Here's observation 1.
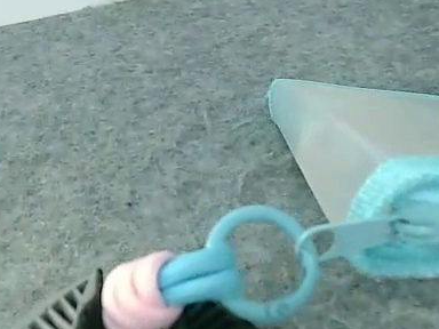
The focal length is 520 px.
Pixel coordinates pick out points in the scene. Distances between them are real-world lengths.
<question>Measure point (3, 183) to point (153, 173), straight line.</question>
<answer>~8.8 cm</answer>
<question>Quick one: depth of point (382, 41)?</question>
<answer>~35.8 cm</answer>
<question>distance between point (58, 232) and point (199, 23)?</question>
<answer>~20.0 cm</answer>
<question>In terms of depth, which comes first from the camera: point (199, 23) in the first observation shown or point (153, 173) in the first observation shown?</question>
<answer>point (153, 173) in the first observation shown</answer>
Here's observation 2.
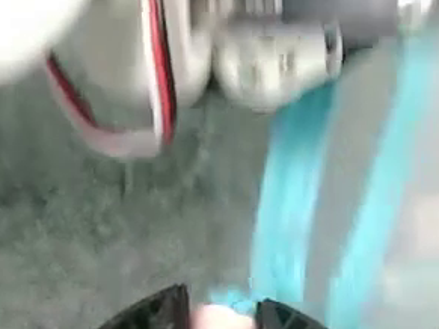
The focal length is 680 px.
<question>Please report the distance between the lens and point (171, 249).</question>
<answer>~29.0 cm</answer>
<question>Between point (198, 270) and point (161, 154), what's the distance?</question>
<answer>~5.2 cm</answer>
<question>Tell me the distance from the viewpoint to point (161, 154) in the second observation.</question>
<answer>~29.0 cm</answer>
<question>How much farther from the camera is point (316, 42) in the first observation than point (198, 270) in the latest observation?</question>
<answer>6.9 cm</answer>
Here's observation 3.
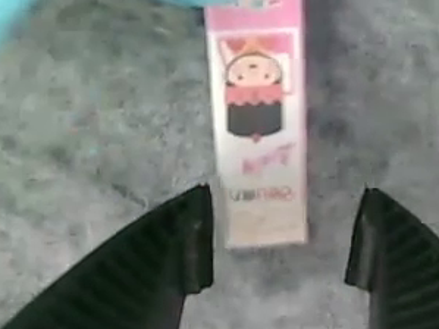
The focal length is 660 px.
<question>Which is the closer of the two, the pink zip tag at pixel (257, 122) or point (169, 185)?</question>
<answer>the pink zip tag at pixel (257, 122)</answer>
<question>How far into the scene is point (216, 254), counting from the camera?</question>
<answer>~14.8 cm</answer>
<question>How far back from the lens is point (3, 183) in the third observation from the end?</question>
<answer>~28.7 cm</answer>
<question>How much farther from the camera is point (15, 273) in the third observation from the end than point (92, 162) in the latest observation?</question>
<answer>10.4 cm</answer>
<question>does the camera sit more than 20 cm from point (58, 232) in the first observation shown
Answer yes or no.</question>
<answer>yes</answer>
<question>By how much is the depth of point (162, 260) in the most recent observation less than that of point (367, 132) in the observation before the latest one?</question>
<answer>19.2 cm</answer>
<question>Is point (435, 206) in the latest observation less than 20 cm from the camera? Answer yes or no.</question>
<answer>yes</answer>
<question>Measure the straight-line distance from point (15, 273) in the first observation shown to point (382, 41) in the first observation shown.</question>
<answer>~27.1 cm</answer>
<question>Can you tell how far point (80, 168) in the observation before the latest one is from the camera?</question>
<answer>~28.5 cm</answer>
